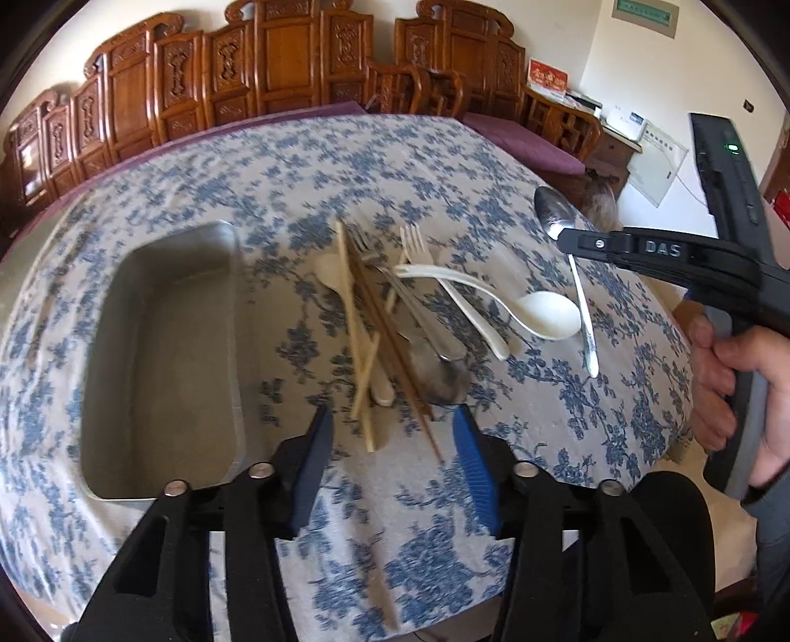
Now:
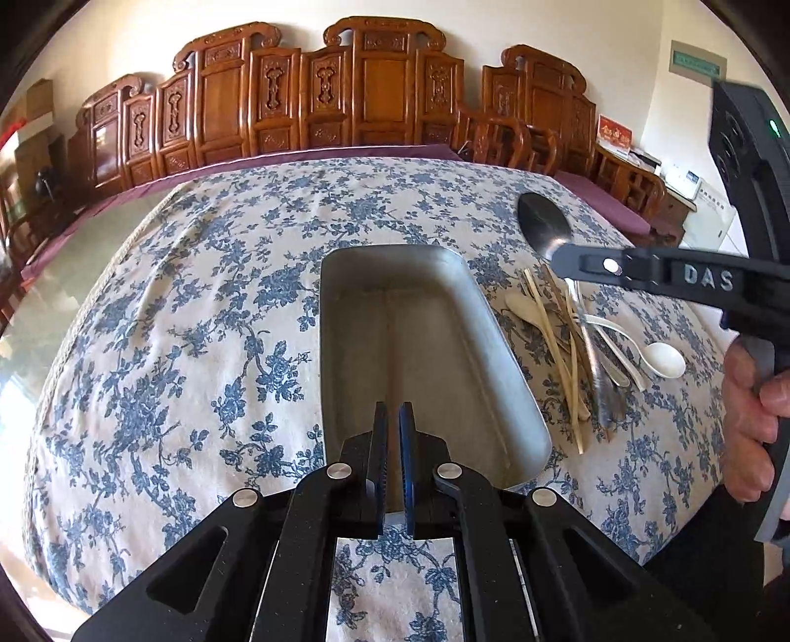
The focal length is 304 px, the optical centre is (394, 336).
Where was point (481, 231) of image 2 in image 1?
[323, 187]
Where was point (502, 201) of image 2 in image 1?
[371, 150]
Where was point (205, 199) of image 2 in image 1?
[93, 209]
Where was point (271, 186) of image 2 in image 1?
[146, 183]
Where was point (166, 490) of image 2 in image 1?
[47, 482]
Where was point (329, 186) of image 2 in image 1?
[192, 171]
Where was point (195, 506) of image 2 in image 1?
[60, 493]
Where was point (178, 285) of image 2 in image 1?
[58, 303]
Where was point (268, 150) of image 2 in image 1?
[176, 136]
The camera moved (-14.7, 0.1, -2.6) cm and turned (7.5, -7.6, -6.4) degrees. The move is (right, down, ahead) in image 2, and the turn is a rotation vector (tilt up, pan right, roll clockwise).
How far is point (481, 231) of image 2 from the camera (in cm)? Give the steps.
Match in image 1: (323, 187)
Lens distortion: too large to triangulate
Depth ≈ 40.4 cm
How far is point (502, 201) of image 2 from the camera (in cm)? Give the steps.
Match in image 1: (371, 150)
Lens distortion: too large to triangulate
Depth ≈ 50.1 cm
